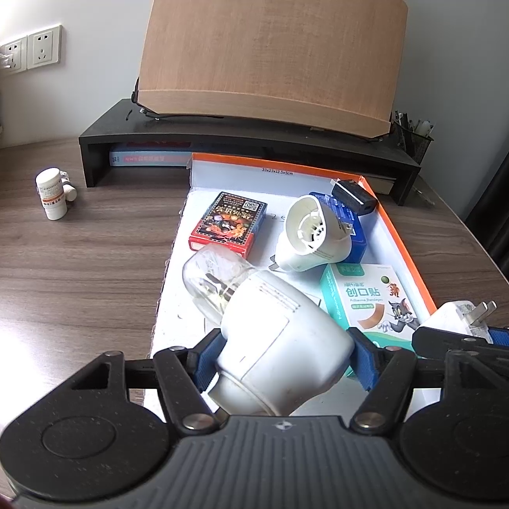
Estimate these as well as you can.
Width-wise, the white plug-in vaporizer at (286, 352) comes in at 48mm.
